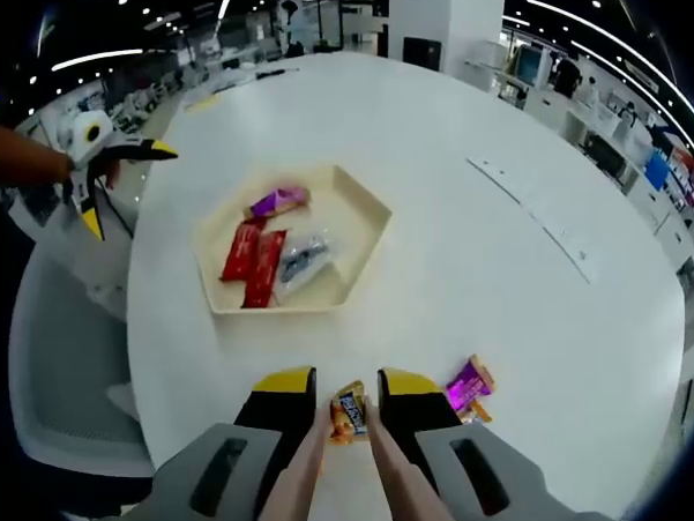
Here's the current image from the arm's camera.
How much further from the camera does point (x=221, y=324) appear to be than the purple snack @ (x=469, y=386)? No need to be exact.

Approx. 54 millimeters.

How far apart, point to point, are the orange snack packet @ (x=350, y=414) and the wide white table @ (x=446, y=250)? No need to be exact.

Approx. 208 millimeters.

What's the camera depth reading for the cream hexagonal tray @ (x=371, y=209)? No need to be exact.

Approx. 267 millimeters.

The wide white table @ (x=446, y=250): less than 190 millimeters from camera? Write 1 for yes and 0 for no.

0

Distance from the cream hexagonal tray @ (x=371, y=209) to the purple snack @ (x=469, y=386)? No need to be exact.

Approx. 204 millimeters.

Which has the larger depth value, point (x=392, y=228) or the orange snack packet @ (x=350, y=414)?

Point (x=392, y=228).

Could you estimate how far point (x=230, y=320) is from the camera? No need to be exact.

Approx. 220 millimeters.

